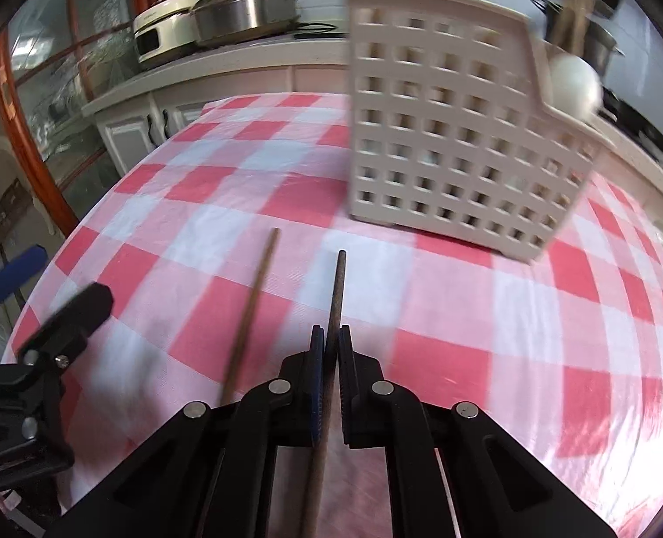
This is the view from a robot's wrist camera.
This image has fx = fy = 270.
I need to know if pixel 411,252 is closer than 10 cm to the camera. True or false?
false

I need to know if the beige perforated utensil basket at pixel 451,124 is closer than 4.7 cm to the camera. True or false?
false

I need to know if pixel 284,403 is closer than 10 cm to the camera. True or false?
true

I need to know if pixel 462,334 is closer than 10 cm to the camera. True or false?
false

